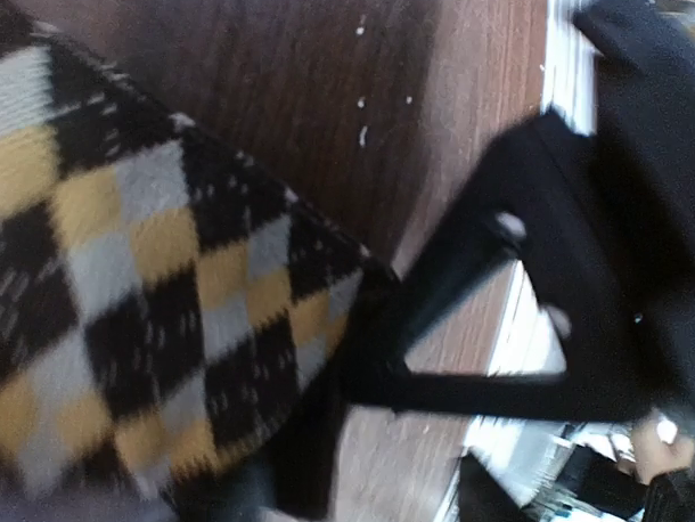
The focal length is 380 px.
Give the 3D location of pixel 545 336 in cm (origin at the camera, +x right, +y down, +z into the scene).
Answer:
(15.3, 5.8, 26.7)

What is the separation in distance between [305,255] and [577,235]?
0.200 feet

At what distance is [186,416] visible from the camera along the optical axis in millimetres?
76

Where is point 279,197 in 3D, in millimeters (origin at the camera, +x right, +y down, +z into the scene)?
(-15, -14, 86)

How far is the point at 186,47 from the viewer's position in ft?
0.213

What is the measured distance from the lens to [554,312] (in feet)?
0.211

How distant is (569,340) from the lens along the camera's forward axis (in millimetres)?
61

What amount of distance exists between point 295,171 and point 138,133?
3.9 cm

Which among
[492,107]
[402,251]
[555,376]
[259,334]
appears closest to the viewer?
[555,376]

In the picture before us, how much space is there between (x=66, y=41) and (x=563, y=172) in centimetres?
9.6

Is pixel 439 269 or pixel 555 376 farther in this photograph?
pixel 439 269

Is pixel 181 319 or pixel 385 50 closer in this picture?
pixel 181 319

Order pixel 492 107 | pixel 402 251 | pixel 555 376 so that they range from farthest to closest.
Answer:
1. pixel 492 107
2. pixel 402 251
3. pixel 555 376

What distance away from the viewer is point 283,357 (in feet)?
0.307

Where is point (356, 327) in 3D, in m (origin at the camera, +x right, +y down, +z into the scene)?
(0.002, 0.019, 0.111)

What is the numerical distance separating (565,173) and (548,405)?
0.045 m

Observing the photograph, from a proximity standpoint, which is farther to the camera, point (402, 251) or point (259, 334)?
point (402, 251)

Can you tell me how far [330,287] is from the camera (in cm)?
10.0

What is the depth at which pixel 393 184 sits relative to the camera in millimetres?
115

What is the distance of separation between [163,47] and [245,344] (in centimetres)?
6.7

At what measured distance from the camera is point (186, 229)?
71mm

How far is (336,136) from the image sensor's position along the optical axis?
0.096 meters

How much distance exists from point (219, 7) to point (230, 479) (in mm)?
104
